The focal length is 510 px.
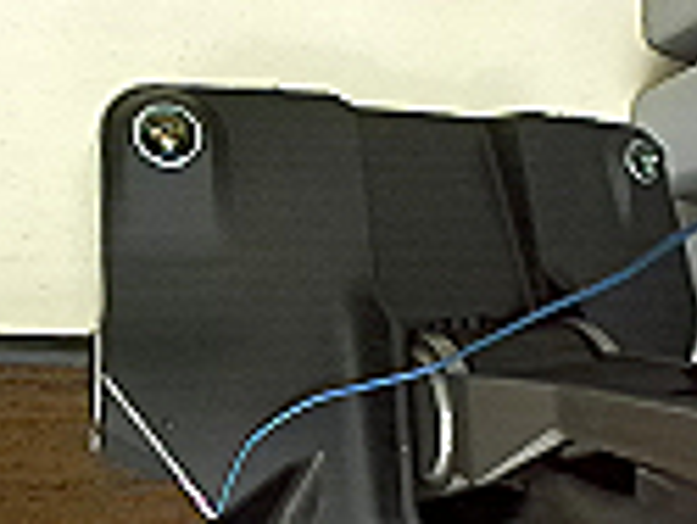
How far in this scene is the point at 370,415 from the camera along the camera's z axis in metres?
0.41

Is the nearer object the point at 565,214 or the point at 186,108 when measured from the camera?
the point at 186,108

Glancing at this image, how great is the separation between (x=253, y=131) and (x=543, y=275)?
0.33 meters

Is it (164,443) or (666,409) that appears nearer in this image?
(666,409)

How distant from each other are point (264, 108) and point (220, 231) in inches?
4.87

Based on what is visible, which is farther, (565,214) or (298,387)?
(565,214)

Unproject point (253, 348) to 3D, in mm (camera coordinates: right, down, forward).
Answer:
(-77, 71, 422)

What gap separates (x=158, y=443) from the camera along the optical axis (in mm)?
393

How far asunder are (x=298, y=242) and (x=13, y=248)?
408mm

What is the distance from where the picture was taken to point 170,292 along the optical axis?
42.1 centimetres

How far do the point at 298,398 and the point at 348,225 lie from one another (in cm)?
15.8

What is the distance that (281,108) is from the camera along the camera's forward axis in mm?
477

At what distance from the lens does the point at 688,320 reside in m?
0.59

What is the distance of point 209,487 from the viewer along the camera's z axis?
0.39m

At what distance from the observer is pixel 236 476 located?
398 millimetres

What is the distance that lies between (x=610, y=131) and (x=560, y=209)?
142 mm

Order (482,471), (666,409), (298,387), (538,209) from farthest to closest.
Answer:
1. (538,209)
2. (298,387)
3. (482,471)
4. (666,409)

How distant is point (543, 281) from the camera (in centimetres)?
52.6

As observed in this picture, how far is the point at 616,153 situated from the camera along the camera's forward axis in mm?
596

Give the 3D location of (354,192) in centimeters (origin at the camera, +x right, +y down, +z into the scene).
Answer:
(0.6, -6.6, 47.6)

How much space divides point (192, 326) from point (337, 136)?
21.7cm

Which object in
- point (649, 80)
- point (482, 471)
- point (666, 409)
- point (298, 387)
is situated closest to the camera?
point (666, 409)

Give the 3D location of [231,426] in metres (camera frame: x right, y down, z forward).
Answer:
(-0.091, 0.129, 0.405)
